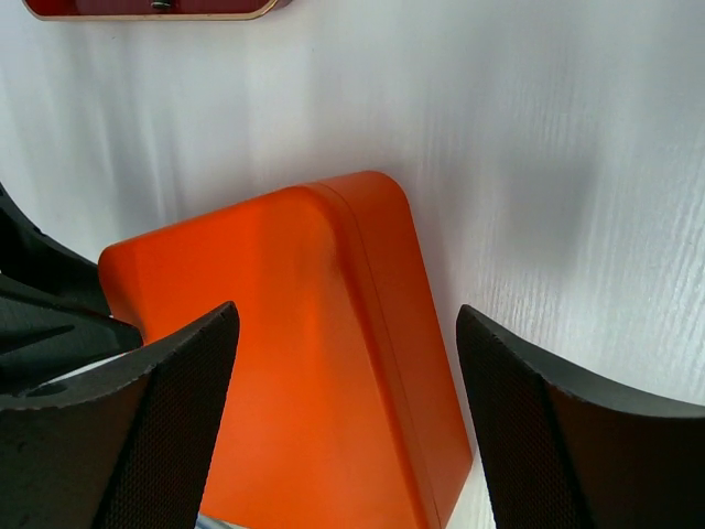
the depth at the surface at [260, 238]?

Roughly 0.180 meters

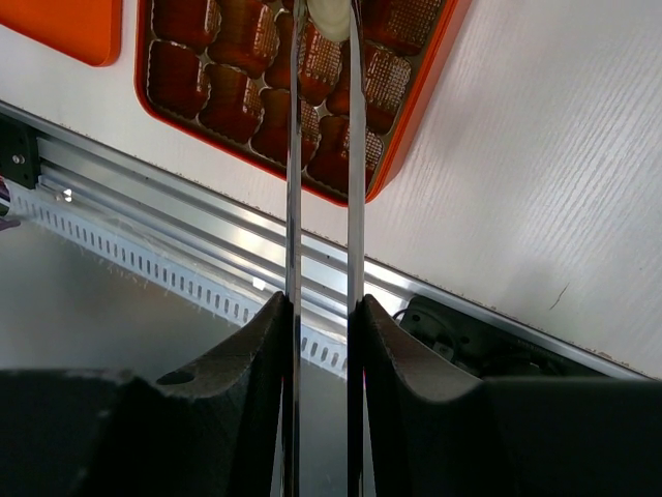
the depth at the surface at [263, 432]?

Roughly 0.077 meters

